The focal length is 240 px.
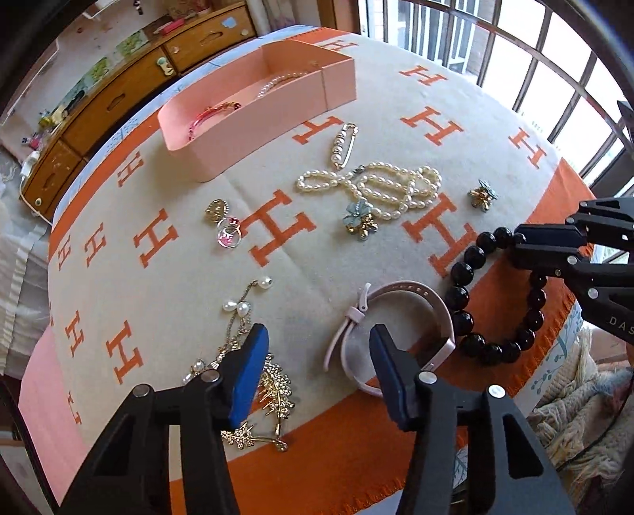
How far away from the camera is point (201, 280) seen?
0.163 metres

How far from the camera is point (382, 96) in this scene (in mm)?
198

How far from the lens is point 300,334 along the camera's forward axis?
14.2 centimetres

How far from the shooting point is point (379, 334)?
0.101m

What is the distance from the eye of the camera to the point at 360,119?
189mm

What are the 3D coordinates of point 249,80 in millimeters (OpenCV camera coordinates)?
(-82, -236, 229)

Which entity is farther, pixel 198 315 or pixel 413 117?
pixel 413 117

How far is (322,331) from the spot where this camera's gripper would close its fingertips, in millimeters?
12

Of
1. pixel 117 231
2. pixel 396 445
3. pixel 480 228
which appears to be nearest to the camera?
pixel 396 445

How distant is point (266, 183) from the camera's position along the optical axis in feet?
0.591

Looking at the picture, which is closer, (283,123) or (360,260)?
(360,260)

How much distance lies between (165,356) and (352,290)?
14.6cm

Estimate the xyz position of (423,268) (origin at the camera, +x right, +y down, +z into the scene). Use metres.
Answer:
(0.068, -0.001, 0.143)

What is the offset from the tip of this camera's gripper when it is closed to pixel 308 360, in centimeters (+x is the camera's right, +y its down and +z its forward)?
(-0.4, 1.9, 0.7)

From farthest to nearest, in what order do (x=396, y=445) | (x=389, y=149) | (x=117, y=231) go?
(x=117, y=231), (x=389, y=149), (x=396, y=445)

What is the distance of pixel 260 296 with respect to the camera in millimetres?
153

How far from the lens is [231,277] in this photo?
0.160 meters

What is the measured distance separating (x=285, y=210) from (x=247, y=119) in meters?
0.084

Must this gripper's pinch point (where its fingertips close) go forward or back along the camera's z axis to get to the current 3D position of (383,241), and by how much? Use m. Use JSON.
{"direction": "forward", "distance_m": 0.022}

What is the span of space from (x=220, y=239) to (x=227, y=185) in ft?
0.168

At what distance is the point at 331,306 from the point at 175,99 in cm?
27.7

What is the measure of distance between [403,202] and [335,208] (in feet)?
0.155

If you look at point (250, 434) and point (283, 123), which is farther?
point (283, 123)

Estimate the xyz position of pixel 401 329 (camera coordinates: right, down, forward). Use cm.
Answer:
(5.1, 3.5, 13.5)

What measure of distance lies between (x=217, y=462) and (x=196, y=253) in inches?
6.24

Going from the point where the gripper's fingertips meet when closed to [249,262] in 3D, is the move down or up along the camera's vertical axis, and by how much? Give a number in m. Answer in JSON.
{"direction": "up", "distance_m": 0.039}

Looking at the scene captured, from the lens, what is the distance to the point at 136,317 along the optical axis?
6.44 inches
